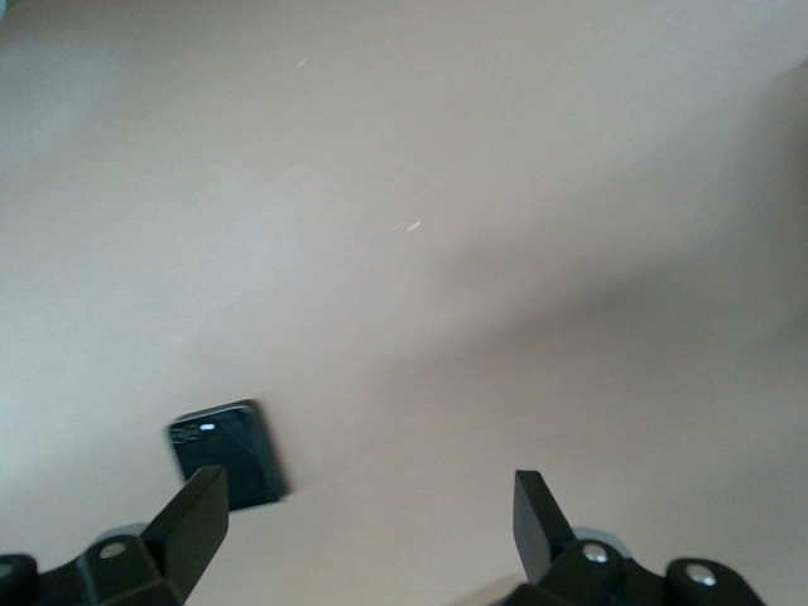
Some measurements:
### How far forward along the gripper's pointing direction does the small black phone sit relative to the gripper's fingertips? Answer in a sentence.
Counting only the direction the gripper points, the small black phone is ahead of the jaw tips by 0.203 m.

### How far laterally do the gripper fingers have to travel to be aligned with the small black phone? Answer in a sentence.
The lateral offset of the small black phone from the gripper fingertips is 0.123 m left.

